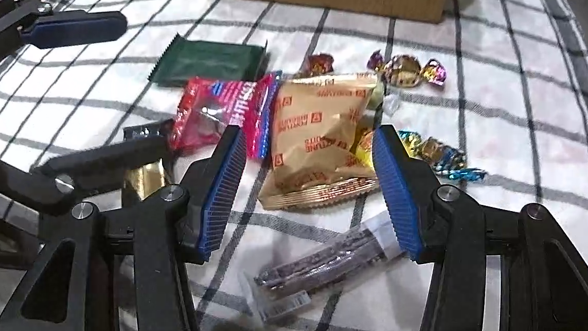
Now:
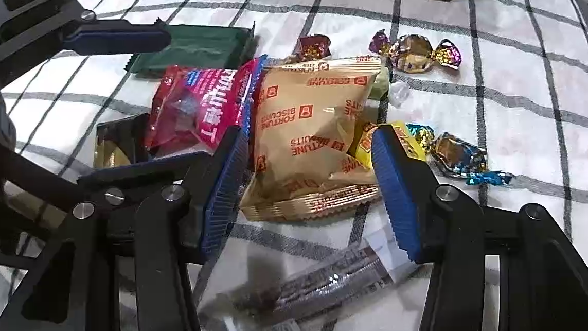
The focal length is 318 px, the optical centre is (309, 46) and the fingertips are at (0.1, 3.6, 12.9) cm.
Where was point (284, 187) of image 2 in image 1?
[297, 180]
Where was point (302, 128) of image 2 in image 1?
[313, 131]
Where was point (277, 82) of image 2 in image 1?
[291, 93]
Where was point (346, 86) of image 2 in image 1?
[349, 98]
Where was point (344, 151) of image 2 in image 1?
[347, 150]
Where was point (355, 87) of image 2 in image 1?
[356, 98]
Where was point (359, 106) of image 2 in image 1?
[359, 114]
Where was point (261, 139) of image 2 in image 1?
[278, 140]
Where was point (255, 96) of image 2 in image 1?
[272, 105]
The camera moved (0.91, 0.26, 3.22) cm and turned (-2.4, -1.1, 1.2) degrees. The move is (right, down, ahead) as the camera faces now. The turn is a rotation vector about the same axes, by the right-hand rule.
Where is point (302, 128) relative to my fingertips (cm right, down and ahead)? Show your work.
In image 1: (313, 131)
Lens distortion: small
Corrected for the turn = (313, 131) rotated by (2.4, 1.1, -1.2) degrees = (321, 117)
Shift in x = 321 - 302 = 19 px
Pixels from centre = 321 - 309 = 12 px
Depth = (focal length · move right - pixels from centre · move ahead) / shift = (318 · 0.91 - 12 · 3.22) / 19 = (289.38 - 38.64) / 19 = 250.74 / 19 = 13.2 cm
Right of the camera = (x - centre x) · depth / focal length = (302 - 309) · 13.2 / 318 = -0.3 cm
Down from the camera = (y - centre y) · depth / focal length = (128 - 46) · 13.2 / 318 = 3.4 cm
Offset = (right, down, depth) - fingertips = (-0.3, 3.4, 13.2) - (0.1, 3.6, 12.9) = (-0.4, -0.2, 0.3) cm
Would closing now pinch that exact spot? yes
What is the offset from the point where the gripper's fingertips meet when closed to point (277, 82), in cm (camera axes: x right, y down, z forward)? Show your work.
In image 1: (291, 93)
Lens distortion: small
Corrected for the turn = (291, 93) rotated by (2.4, 1.1, -1.2) degrees = (298, 80)
Shift in x = 298 - 277 = 21 px
Pixels from centre = 298 - 309 = -11 px
Depth = (focal length · move right - pixels from centre · move ahead) / shift = (318 · 0.91 - (-11) · 3.22) / 21 = (289.38 - (-35.42)) / 21 = 324.8 / 21 = 15.5 cm
Right of the camera = (x - centre x) · depth / focal length = (277 - 309) · 15.5 / 318 = -1.6 cm
Down from the camera = (y - centre y) · depth / focal length = (82 - 46) · 15.5 / 318 = 1.8 cm
Offset = (right, down, depth) - fingertips = (-1.6, 1.8, 15.5) - (0.1, 3.6, 12.9) = (-1.7, -1.8, 2.6) cm
Would closing now pinch that exact spot? no
